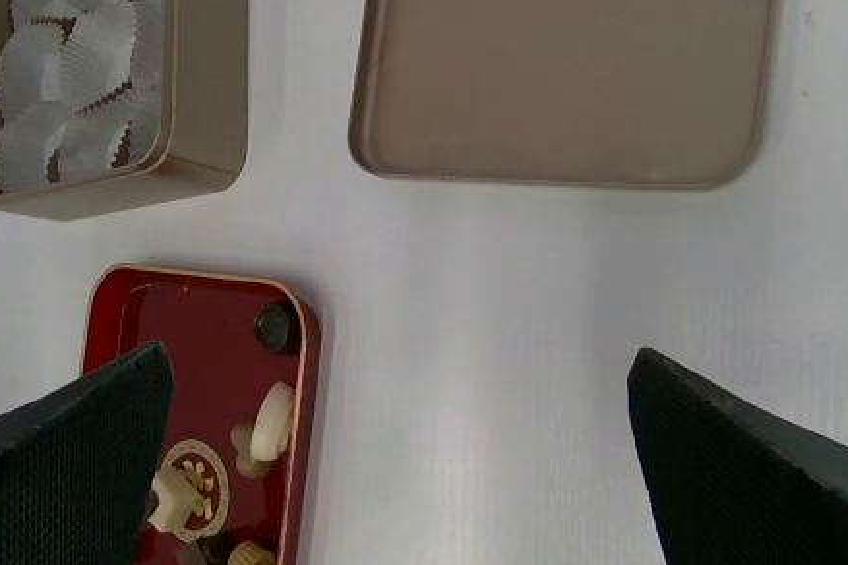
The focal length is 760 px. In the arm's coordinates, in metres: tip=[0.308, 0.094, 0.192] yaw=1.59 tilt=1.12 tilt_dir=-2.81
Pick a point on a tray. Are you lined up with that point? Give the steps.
Tray: pixel (570, 2)
Going straight down, the gripper lands at: (644, 378)
Gap right in the picture ≈ -0.026 m
Gap up in the picture ≈ 0.165 m
Picture right, in the arm's axes = (cos(yaw), sin(yaw)) = (cos(1.59), sin(1.59)) = (-0.019, 1.000)
Picture up, in the arm's axes = (-sin(yaw), cos(yaw)) = (-1.000, -0.019)
Move = gap right · picture right + gap up · picture up = -0.026 · (-0.019, 1.000) + 0.165 · (-1.000, -0.019) = (-0.165, -0.029) m
Goal = tip + move = (0.308, 0.094) + (-0.165, -0.029) = (0.143, 0.065) m
Distance to move = √((-0.165)² + (-0.029)²) = 0.168 m
Lined up (within 0.02 m)? 0.168 ≥ 0.02, so no
